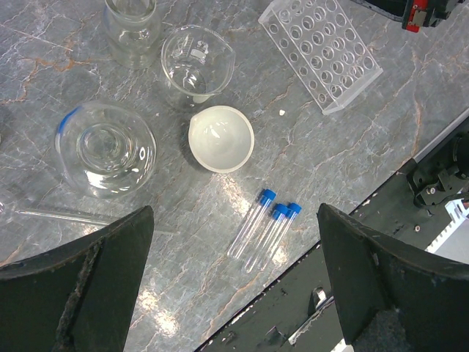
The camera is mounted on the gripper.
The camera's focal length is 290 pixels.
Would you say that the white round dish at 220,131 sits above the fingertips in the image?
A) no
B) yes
B
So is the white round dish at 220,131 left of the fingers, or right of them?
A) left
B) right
A
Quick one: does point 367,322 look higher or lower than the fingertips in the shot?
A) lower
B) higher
A
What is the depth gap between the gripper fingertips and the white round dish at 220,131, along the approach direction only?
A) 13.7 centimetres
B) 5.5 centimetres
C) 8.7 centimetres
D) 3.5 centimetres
A
